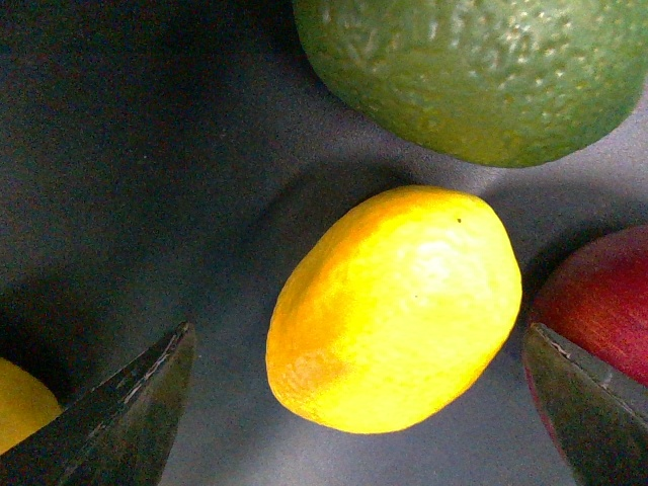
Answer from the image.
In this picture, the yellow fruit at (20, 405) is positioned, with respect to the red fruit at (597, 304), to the left.
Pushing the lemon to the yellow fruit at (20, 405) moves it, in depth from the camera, farther
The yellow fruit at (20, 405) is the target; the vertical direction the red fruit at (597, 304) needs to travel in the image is down.
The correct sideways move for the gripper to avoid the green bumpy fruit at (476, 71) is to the left.
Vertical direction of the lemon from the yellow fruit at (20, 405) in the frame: up
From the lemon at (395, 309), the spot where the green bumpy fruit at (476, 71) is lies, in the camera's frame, 1.0 cm to the right, 4.6 cm up and 2.3 cm back.
